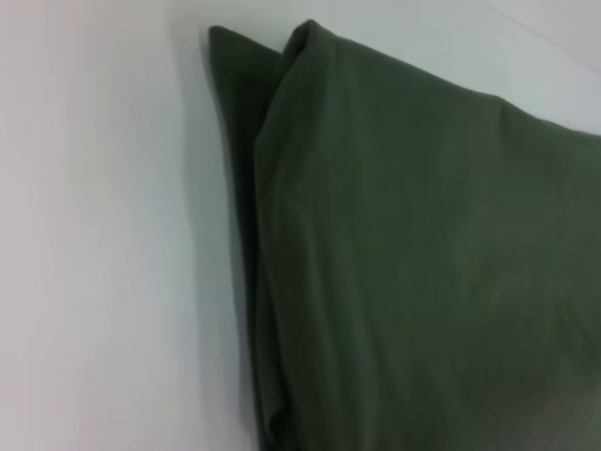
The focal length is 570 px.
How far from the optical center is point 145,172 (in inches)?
8.56

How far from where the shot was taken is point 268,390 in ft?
0.711

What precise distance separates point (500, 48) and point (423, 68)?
0.378ft

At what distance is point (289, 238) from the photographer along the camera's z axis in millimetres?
237

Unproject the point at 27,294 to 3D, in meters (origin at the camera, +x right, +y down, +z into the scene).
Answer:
(-0.082, 0.020, 0.179)

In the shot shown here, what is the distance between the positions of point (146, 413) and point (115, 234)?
6.2 centimetres

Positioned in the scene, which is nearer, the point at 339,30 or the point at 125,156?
the point at 125,156

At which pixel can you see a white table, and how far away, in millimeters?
(93, 235), 197 millimeters

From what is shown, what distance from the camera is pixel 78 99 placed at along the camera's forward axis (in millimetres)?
210

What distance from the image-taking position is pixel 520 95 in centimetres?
43.7

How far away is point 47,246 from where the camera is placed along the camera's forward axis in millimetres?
187

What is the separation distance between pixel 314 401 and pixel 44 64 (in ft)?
0.521

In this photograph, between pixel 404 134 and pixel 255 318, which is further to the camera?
pixel 404 134

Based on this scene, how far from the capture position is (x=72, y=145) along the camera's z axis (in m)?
0.203

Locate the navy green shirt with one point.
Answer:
(413, 262)

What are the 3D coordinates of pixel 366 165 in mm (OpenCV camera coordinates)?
(36, -31, 286)

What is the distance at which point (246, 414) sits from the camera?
8.37 inches

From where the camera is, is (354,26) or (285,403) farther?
(354,26)

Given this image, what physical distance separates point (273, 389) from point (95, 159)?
4.23 inches
